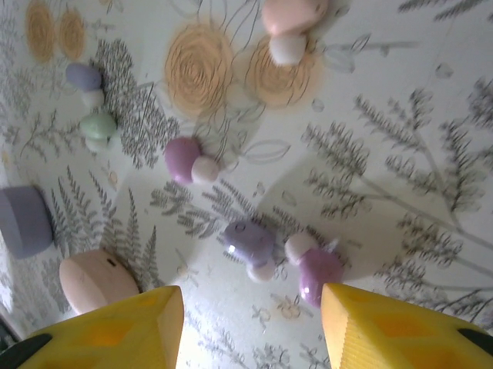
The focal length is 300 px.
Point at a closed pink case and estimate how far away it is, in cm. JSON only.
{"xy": [96, 280], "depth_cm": 17.6}
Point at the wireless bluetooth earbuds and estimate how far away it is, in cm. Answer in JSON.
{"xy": [250, 242], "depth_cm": 11.9}
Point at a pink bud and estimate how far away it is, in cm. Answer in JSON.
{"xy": [289, 15], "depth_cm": 9.2}
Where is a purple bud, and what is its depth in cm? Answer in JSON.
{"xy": [320, 273], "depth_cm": 10.7}
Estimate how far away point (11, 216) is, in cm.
23.0
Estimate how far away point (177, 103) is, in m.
0.143
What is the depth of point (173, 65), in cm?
14.0
